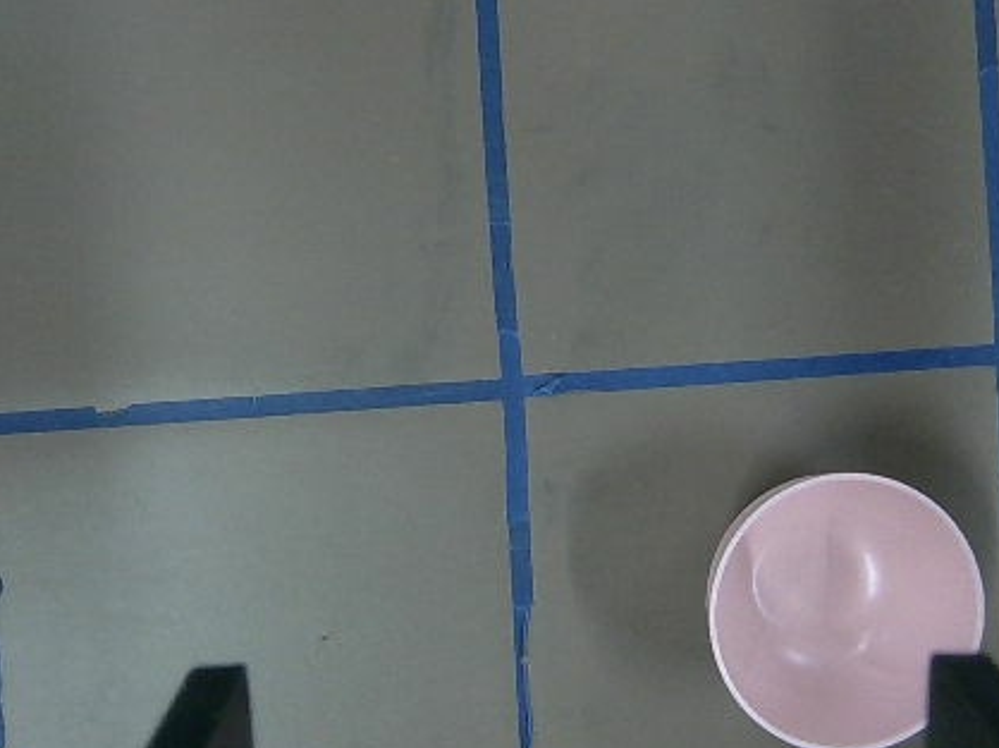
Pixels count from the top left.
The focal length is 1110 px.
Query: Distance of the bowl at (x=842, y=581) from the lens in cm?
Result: 52.0 cm.
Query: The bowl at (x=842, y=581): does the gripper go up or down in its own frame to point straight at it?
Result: Down.
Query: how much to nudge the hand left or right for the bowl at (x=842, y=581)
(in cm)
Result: 14.5 cm right.
